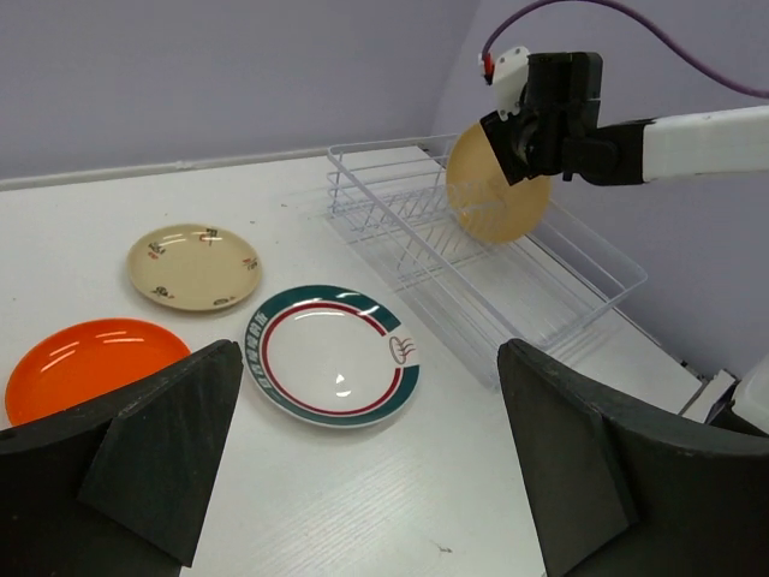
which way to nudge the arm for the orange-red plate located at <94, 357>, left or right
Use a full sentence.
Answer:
The lateral correction needed for the orange-red plate located at <94, 357> is to the left.
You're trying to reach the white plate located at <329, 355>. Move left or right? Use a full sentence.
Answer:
For alignment with the white plate located at <329, 355>, the direction of travel is left.
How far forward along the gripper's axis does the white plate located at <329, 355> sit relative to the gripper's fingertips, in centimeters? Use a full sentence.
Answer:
The approach-axis offset between the TCP and the white plate located at <329, 355> is 20.5 cm.
